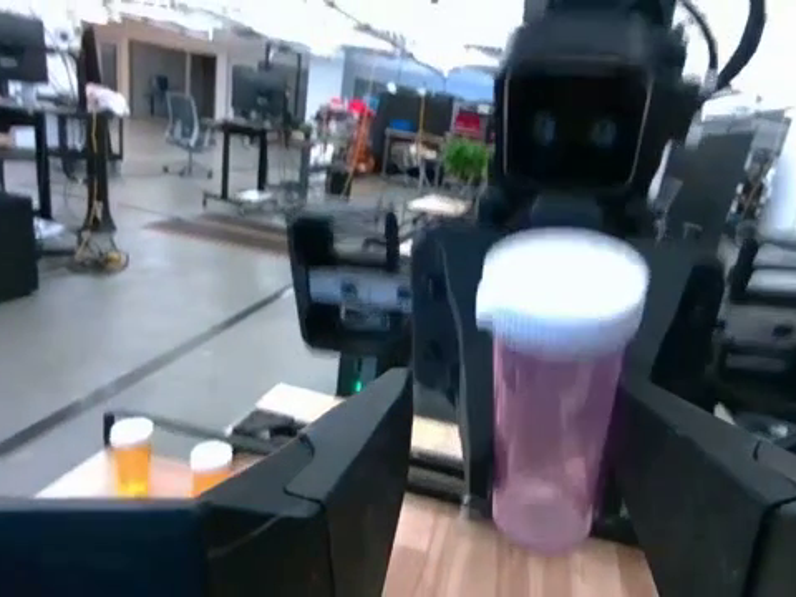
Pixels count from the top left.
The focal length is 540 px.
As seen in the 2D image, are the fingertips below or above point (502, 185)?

Below.

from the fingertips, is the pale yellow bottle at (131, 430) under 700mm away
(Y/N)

Y.

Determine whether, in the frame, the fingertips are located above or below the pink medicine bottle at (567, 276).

Below.

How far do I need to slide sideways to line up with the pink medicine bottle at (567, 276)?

Right: 5mm.

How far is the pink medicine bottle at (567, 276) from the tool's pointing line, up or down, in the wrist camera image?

Up: 31mm.

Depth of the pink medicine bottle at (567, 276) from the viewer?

83mm.

